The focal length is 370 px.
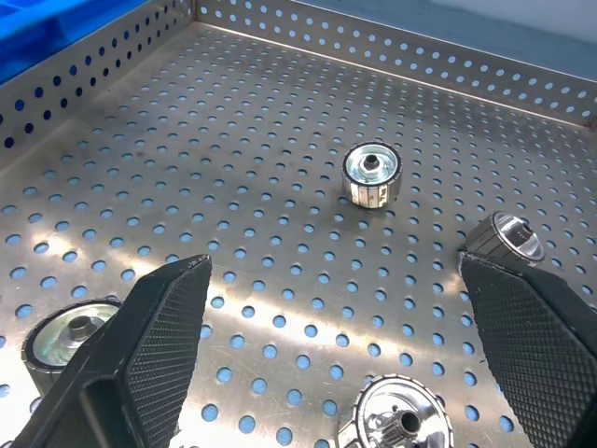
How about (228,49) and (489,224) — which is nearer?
(489,224)

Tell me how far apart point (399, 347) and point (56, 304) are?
0.166 meters

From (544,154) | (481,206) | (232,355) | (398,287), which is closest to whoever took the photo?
(232,355)

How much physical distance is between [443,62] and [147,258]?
336mm

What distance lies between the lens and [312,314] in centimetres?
18.8

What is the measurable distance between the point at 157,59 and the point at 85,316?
266mm

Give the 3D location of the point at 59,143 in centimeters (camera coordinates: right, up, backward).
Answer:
(-15.3, 5.3, -24.1)

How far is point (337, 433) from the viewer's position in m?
0.153

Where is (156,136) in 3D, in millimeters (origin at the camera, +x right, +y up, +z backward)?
(-96, 61, -260)

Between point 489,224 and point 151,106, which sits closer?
point 489,224

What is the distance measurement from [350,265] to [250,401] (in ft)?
0.301

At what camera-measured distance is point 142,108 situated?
0.916 feet

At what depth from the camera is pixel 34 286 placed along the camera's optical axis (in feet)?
0.567

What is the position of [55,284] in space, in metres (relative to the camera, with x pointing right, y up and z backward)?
(-0.113, -0.029, -0.175)

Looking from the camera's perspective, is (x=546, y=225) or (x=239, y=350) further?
(x=546, y=225)

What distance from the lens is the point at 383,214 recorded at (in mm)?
244

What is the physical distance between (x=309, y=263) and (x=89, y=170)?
0.149 meters

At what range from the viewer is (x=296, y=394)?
16.2cm

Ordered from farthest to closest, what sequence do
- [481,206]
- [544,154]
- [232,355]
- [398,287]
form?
[544,154] > [481,206] > [398,287] > [232,355]

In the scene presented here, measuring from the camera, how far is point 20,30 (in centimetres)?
20.6

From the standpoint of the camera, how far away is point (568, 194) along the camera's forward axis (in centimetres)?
29.3

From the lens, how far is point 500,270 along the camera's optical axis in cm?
8.4

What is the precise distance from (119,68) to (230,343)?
0.245 m
